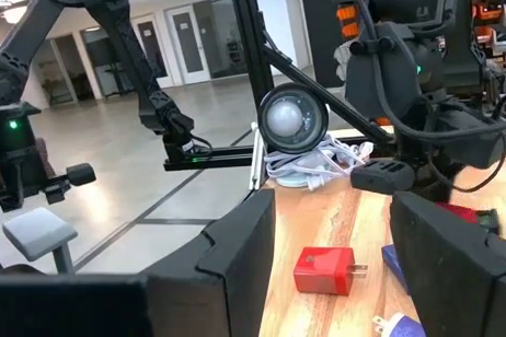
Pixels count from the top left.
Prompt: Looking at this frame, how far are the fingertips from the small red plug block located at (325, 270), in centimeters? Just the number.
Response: 27.4

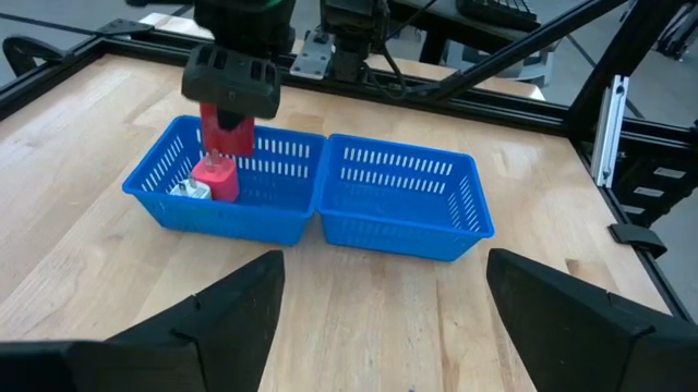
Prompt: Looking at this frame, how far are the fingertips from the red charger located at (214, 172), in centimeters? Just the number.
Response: 25.2

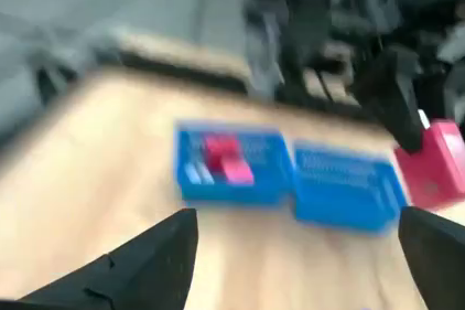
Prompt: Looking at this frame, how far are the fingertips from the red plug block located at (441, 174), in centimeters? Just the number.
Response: 18.2

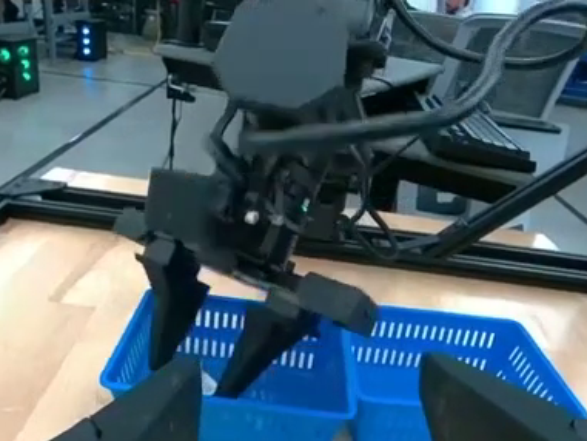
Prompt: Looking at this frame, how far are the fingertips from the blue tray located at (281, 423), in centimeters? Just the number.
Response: 19.1

